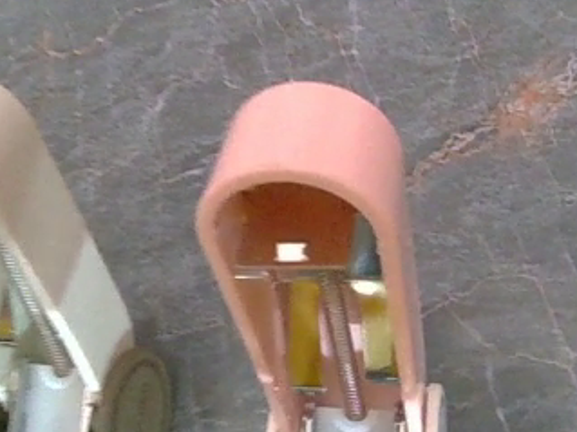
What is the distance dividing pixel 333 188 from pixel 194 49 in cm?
10.3

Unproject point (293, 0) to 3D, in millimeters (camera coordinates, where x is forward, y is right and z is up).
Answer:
(163, 1, 49)

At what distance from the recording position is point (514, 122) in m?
0.141

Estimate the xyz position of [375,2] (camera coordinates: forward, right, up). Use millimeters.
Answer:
(157, 19, 47)

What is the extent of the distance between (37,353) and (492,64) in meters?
0.105

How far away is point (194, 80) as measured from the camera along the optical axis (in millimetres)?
163

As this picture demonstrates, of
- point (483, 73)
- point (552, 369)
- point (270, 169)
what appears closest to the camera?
point (270, 169)

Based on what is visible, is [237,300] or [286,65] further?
[286,65]

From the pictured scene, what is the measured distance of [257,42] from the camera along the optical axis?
16.2cm

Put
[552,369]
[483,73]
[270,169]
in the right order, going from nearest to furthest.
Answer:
[270,169] → [552,369] → [483,73]

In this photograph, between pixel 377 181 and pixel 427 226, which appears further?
pixel 427 226

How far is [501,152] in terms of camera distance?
0.458ft

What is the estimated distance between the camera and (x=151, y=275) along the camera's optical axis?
0.151 metres

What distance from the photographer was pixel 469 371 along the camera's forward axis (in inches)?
5.07

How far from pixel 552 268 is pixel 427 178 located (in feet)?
0.099

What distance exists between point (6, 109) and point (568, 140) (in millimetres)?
101

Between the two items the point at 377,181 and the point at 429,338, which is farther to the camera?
the point at 429,338

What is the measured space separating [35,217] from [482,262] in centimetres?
8.0

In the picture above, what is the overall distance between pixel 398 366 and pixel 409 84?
0.073 m

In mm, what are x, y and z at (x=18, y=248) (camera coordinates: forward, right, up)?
(98, -37, -5)

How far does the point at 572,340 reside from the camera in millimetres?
126

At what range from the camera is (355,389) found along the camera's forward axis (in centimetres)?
9.8

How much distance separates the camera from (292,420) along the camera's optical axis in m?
0.103
